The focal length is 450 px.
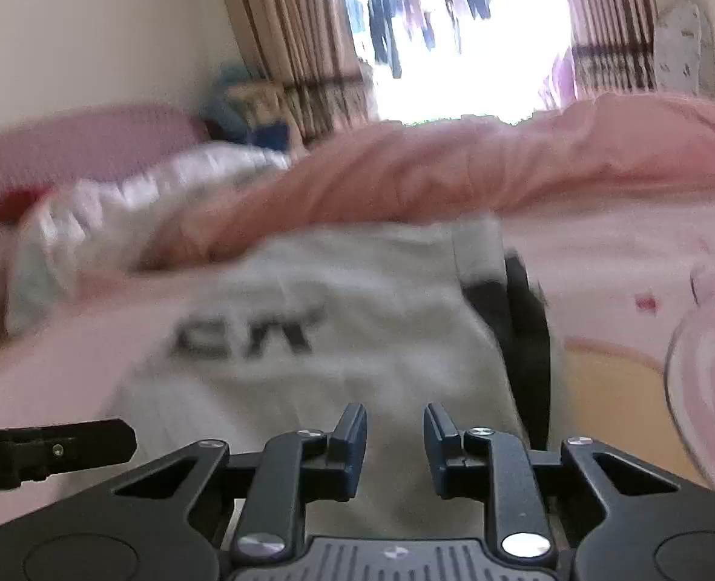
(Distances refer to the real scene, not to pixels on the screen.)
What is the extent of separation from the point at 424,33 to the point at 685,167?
291.9 cm

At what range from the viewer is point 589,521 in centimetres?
6.2

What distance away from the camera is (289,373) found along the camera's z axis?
26.6 cm

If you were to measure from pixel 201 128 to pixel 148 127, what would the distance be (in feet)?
1.335

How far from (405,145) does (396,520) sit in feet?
2.214

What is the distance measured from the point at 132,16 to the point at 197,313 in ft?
7.808

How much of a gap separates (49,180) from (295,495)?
5.534 ft

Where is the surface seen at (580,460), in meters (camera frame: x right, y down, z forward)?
(0.042, 0.032, 0.073)

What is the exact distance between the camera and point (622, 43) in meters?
1.891

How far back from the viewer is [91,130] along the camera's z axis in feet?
5.102

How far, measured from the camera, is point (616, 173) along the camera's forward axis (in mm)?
647

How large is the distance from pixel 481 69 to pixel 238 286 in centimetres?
316.4

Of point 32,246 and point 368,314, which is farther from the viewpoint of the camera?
point 32,246

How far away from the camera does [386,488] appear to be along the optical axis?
0.589 ft

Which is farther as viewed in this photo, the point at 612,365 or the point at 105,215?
the point at 105,215

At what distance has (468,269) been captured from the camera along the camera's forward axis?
12.38 inches

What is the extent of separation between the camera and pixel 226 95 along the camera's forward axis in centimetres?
242.1

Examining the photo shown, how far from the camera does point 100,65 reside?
5.719ft

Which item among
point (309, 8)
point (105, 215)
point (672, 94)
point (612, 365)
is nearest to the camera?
point (612, 365)

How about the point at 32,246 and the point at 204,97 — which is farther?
the point at 204,97

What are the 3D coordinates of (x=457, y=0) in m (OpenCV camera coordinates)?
(0.647, -2.022, 2.596)

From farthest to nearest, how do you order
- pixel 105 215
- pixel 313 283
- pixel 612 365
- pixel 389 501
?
pixel 105 215 → pixel 313 283 → pixel 612 365 → pixel 389 501

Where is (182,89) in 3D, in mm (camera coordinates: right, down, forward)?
(-1047, -1184, 2327)
